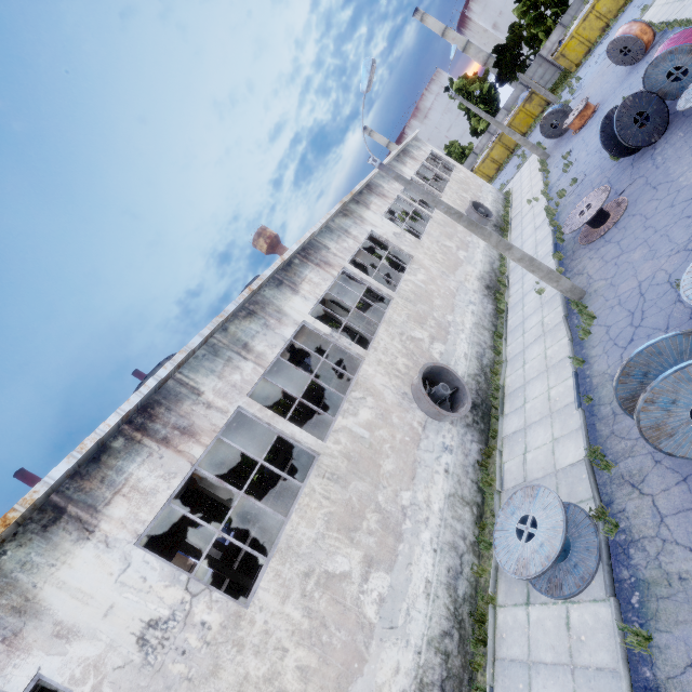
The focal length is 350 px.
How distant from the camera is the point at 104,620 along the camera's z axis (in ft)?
20.2

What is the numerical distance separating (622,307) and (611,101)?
1893 cm

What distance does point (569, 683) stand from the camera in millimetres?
6168

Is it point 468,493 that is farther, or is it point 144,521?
point 468,493

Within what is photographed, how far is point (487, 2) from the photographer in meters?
60.1

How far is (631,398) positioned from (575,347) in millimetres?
5060

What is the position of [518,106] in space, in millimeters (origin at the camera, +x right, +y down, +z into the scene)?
(19361, -26887, 38844)

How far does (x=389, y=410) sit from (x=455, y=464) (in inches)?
108

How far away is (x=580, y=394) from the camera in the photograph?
9.80m

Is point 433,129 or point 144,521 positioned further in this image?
point 433,129

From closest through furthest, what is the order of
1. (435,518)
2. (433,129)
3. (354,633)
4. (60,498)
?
(60,498) → (354,633) → (435,518) → (433,129)

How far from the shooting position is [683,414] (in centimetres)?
564

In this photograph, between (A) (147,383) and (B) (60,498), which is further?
(A) (147,383)

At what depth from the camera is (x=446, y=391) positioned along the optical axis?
1222 cm

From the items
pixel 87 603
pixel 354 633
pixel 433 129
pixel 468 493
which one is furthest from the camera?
pixel 433 129

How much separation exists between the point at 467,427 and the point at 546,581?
541 cm

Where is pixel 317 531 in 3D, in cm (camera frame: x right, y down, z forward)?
(-70, 452, 843)

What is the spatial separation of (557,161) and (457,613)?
26802mm

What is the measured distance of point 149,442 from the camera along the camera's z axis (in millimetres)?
8078

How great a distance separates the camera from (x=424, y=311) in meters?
15.6

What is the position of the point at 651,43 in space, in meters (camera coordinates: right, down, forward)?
(17.34, -17.15, 19.64)

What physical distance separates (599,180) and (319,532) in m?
19.4

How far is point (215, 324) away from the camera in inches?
402
